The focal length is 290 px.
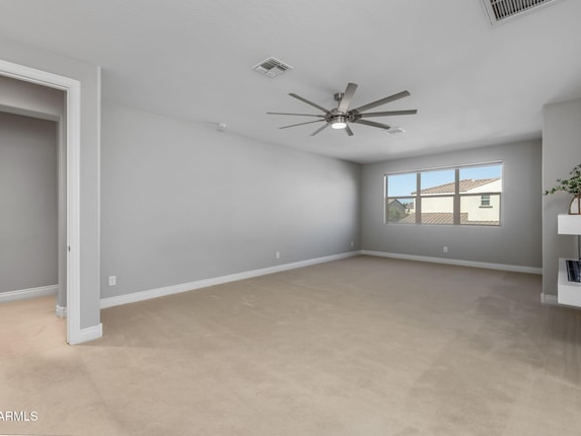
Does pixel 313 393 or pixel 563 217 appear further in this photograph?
pixel 563 217

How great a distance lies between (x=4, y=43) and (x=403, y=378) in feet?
13.3

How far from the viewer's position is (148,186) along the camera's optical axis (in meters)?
4.02

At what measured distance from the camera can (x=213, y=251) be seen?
4770 millimetres

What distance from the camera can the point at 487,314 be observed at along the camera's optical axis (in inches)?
132

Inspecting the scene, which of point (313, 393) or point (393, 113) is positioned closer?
point (313, 393)

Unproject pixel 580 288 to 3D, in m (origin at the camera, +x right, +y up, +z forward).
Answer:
(2.22, -0.54, 2.20)

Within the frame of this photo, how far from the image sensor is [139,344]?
2.57 metres

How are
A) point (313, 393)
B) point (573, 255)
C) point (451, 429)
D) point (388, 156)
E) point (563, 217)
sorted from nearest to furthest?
point (451, 429) → point (313, 393) → point (563, 217) → point (573, 255) → point (388, 156)

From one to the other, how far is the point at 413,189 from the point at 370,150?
183 cm

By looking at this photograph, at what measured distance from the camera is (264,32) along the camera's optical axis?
88.6 inches

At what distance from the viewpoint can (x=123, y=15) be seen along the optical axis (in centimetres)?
207

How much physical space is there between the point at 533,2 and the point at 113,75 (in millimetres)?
3632

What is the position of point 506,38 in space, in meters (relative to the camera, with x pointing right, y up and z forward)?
(1.76, 1.47, 2.34)

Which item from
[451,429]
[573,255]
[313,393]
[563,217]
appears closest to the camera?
[451,429]

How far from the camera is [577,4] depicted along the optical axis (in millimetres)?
1972

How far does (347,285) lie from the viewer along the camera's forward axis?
15.5 feet

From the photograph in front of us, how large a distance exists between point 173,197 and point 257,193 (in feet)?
5.36

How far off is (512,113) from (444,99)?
1.35 m

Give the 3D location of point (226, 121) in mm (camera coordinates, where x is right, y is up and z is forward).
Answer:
(-992, 1501, 4420)

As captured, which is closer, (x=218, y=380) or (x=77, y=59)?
(x=218, y=380)

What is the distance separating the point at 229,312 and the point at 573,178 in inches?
167

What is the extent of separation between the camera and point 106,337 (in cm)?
271
